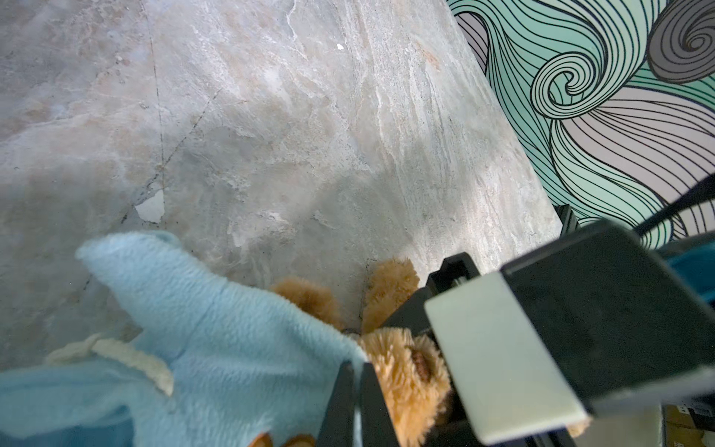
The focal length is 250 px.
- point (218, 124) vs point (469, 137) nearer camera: point (218, 124)
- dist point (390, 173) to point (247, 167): 0.154 m
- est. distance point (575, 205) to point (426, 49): 0.490 m
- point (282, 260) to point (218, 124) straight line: 0.111 m
